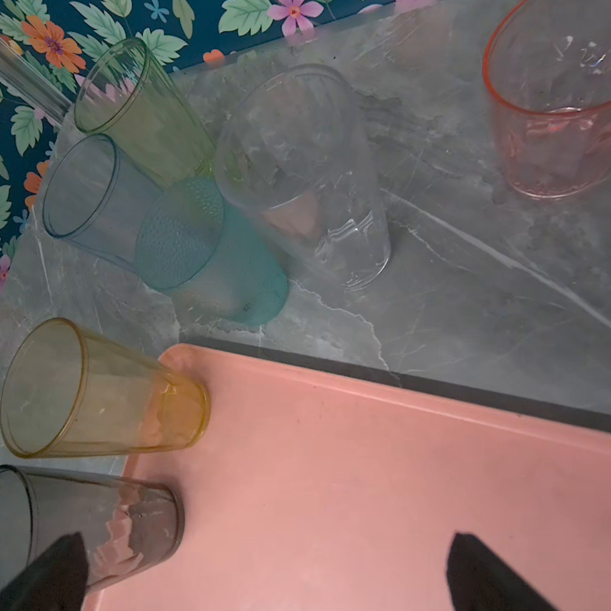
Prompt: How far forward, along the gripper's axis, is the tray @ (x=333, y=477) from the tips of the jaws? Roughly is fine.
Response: 146 millimeters forward.

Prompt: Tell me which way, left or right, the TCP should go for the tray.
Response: Right, that's it.

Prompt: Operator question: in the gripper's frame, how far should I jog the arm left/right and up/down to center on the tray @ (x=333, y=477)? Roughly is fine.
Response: You'd move 54 millimeters right and 128 millimeters down.

